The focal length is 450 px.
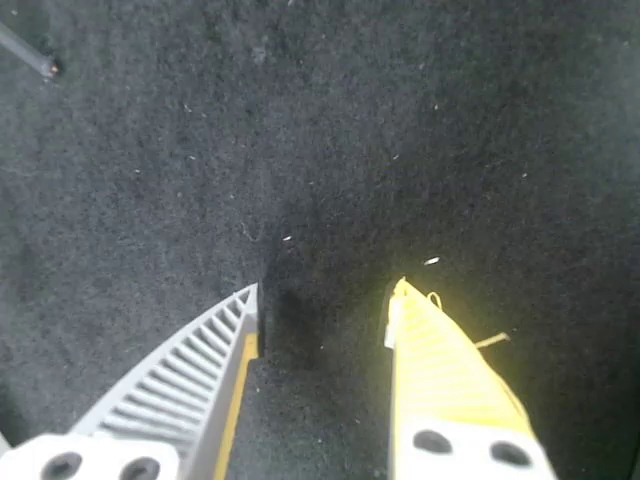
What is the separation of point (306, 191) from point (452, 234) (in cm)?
4.1

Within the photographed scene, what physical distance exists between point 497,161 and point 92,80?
0.11 metres

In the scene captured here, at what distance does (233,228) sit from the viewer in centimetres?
12.8

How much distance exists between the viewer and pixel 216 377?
0.09m

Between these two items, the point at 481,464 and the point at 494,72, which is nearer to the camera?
the point at 481,464

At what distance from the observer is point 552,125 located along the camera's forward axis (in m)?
0.12

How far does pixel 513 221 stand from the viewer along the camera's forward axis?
0.12m

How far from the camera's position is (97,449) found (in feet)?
0.23

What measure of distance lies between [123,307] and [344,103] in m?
0.08

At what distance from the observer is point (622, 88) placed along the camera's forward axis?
0.12m

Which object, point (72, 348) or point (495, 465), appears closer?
point (495, 465)

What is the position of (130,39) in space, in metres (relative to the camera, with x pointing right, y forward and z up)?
(-0.050, 0.128, 0.054)

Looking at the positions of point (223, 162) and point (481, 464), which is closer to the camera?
point (481, 464)

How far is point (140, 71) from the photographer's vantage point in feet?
0.42

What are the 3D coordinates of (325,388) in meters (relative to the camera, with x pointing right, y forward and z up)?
(0.005, 0.133, -0.045)

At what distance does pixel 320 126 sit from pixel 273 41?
2.7 cm

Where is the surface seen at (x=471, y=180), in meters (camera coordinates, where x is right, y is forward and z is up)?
(0.043, 0.119, 0.014)

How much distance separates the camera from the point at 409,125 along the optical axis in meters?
0.12

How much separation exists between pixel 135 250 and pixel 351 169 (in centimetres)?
6.6

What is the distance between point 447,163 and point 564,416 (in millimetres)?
77

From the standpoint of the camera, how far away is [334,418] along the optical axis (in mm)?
133
